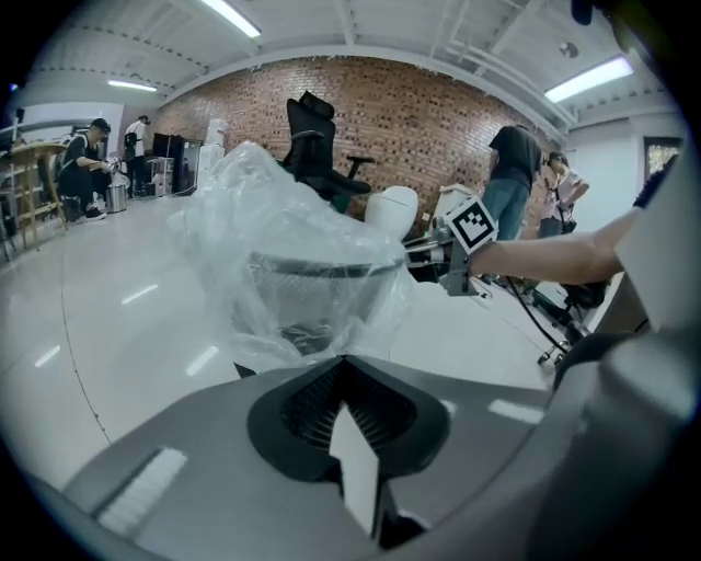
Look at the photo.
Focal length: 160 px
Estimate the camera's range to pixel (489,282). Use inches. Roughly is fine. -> It's roughly 50 inches from the lens.
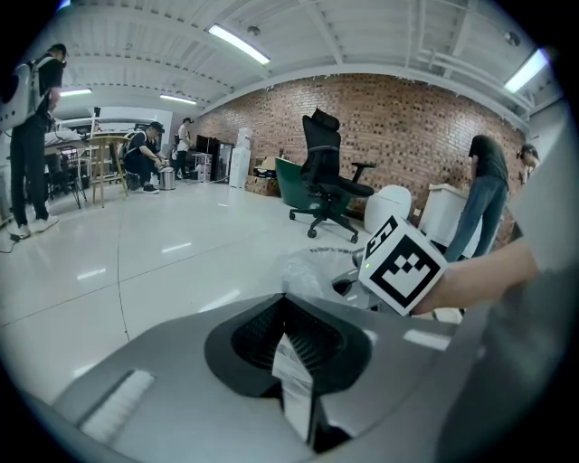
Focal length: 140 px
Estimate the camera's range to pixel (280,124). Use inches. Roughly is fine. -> It's roughly 90 inches from the lens.
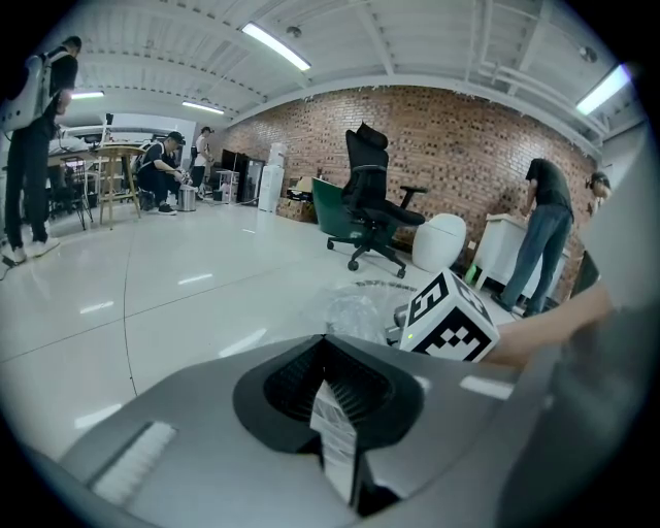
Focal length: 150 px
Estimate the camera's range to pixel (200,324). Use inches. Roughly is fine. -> It's roughly 14 inches from the lens.
